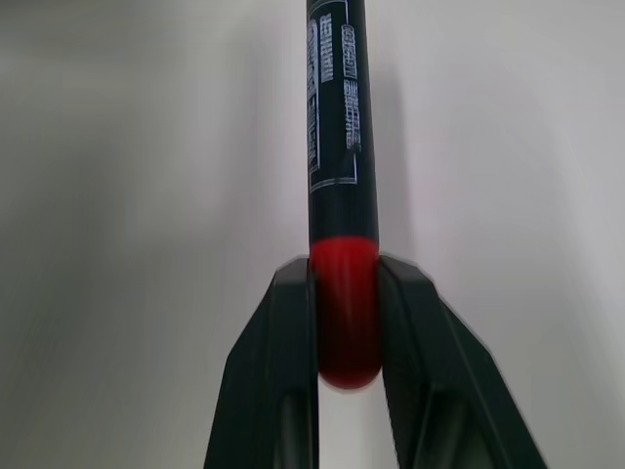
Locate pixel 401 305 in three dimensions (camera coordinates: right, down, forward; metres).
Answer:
(0.017, 0.013, 0.072)

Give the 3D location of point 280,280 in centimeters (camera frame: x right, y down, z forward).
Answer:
(-0.5, 0.9, 7.8)

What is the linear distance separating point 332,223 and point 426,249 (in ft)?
0.224

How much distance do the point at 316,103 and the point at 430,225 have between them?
0.248ft

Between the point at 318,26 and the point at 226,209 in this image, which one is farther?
the point at 226,209

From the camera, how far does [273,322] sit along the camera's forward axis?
67mm

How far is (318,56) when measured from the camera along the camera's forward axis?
0.333ft

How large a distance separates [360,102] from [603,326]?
119 mm

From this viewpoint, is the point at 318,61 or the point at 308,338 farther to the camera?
the point at 318,61

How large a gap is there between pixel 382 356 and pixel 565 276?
0.335ft

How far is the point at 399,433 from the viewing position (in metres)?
0.071

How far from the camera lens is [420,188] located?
0.517 ft

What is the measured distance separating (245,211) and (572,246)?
0.422 ft

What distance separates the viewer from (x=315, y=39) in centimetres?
10.3

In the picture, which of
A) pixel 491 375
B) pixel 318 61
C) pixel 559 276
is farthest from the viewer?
pixel 559 276

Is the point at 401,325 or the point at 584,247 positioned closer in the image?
the point at 401,325

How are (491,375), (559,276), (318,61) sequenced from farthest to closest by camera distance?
(559,276) → (318,61) → (491,375)

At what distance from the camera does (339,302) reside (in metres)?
0.084

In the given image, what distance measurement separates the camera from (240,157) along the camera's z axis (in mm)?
160

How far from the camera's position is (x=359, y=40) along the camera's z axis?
0.103 m

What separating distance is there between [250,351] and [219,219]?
91 millimetres

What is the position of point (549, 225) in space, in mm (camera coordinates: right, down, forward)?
(97, -4, 153)

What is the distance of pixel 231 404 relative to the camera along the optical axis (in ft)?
0.195
